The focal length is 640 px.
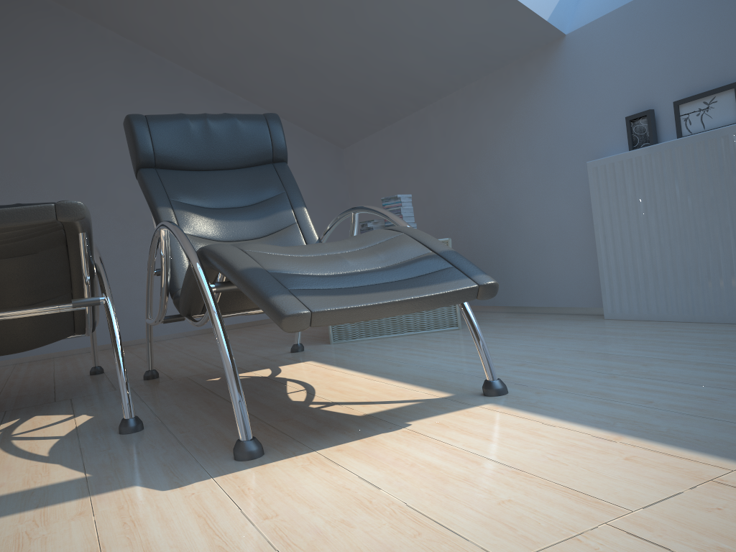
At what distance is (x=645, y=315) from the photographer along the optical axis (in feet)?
9.82

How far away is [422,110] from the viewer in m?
4.69

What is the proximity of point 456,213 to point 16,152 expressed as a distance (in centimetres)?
330

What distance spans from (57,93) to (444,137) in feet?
9.82

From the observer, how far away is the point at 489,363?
1.92 meters

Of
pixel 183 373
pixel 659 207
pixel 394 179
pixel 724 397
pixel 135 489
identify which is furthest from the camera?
pixel 394 179

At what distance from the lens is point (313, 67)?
15.2 ft

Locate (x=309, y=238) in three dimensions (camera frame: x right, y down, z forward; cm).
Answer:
(-26, -17, 284)

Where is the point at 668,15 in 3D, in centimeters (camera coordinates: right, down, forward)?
(134, -116, 284)

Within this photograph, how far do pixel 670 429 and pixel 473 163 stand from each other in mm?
3051

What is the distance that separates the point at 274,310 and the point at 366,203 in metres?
4.27

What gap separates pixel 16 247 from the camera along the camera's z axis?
6.56ft

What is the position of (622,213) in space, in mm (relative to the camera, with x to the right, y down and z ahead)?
(1215, -300, 3039)

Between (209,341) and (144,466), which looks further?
(209,341)

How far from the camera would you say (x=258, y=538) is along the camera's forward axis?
108 cm

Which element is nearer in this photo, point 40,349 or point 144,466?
point 144,466

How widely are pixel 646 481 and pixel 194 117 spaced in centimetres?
257

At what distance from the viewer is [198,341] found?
4717 millimetres

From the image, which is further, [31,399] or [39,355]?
[39,355]

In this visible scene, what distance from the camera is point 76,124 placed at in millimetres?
4962

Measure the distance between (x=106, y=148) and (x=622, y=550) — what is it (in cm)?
502

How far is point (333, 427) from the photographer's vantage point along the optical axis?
1.75 m

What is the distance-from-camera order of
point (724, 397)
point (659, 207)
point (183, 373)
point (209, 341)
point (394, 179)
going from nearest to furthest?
point (724, 397)
point (659, 207)
point (183, 373)
point (209, 341)
point (394, 179)
